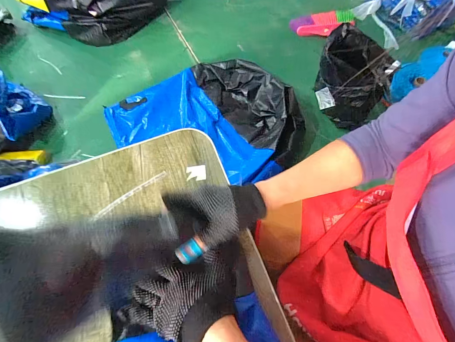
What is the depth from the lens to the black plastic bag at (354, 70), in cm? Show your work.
Edge pixels: (375, 40), (322, 112)
True size across the line of sight ≈ 32.7 cm
Size in pixels = sqrt((375 - 322)^2 + (112 - 40)^2) = 89 px
Focal length ≈ 260 px
Depth = focal length * true size / size in pixels = 260 * 32.7 / 89 = 95.5 cm
